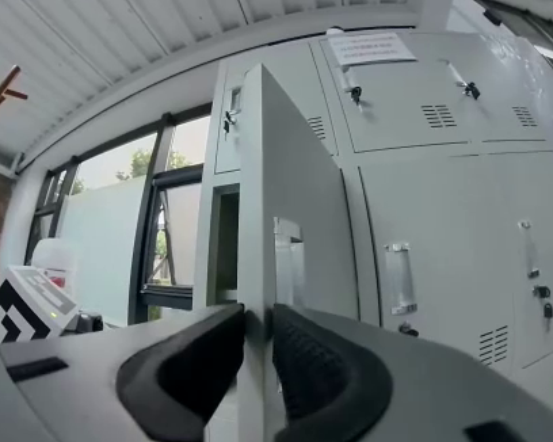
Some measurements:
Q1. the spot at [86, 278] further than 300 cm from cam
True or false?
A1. false

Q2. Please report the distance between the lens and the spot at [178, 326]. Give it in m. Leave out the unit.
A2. 0.079

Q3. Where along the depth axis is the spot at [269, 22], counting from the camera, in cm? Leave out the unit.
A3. 109.5

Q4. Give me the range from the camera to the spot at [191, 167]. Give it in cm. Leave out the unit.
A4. 133.0

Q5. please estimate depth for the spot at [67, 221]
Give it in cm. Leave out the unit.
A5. 166.4

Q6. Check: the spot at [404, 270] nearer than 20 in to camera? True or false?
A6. true

